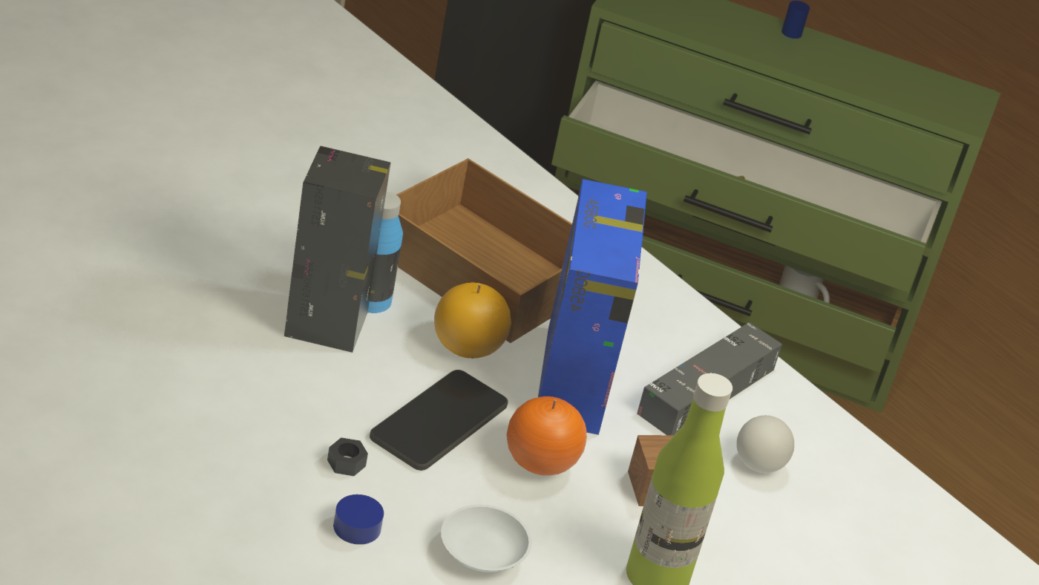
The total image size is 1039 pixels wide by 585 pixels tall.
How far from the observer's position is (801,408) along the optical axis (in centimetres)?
202.6

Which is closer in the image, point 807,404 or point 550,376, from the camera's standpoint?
point 550,376

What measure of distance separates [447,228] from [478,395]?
0.285m

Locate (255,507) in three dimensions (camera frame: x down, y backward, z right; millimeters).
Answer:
(195, -1780, -240)

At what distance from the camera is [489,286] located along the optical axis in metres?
1.990

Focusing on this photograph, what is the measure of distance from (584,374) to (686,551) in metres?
0.231

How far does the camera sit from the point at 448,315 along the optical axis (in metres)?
1.960

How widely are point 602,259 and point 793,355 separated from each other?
5.280ft

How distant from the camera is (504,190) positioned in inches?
84.75

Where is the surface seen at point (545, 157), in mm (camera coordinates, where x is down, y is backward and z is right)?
(-250, -3610, 47)

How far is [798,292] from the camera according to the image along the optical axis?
10.939 ft

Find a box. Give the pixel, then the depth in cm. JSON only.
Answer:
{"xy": [336, 248], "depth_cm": 190.1}

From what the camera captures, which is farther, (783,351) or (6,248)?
(783,351)

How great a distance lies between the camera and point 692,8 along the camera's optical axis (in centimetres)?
324.0

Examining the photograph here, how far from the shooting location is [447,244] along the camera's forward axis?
214.3 centimetres

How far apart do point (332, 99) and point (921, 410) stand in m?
1.497

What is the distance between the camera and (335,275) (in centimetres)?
192.1

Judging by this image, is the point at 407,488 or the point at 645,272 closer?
the point at 407,488
